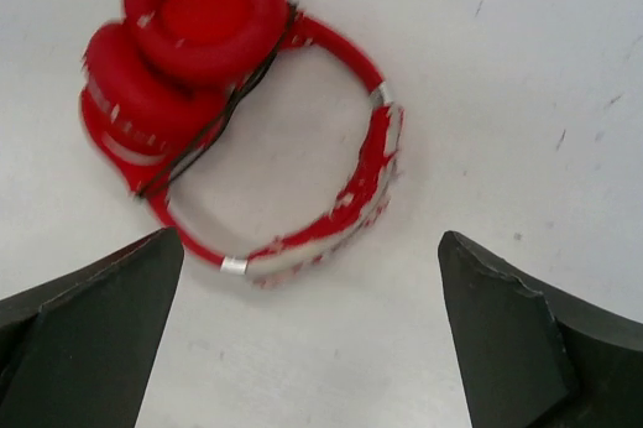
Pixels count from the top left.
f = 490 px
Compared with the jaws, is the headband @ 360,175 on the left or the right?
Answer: Right, no doubt.
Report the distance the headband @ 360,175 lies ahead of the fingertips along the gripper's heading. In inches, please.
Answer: About 4.2in.
